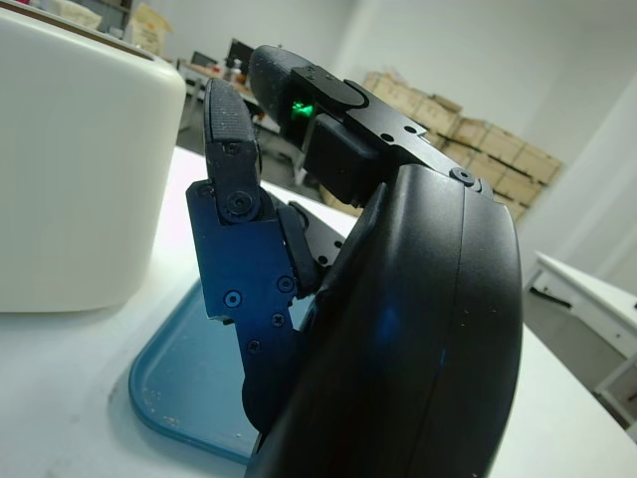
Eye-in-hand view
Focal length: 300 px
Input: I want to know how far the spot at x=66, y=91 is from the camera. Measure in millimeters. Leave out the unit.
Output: 139
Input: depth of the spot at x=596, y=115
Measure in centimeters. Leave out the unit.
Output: 280.3
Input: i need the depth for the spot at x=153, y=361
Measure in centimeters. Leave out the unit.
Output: 21.0
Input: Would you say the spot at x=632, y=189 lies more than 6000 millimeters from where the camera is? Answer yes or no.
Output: no
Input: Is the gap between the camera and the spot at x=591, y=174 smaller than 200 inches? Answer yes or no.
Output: yes
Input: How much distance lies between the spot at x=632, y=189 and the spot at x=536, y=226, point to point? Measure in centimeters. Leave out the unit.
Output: 84.6
